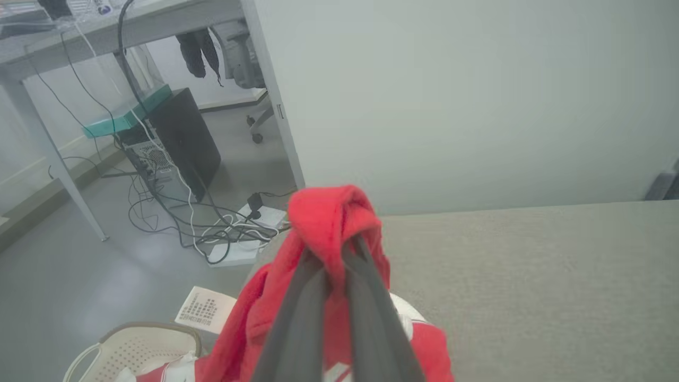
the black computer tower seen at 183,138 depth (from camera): 130.1 centimetres.
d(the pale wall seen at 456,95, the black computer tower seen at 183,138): 128.0 centimetres.
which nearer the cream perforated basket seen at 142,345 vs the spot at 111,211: The cream perforated basket seen at 142,345.
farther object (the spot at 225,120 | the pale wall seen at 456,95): The spot at 225,120.
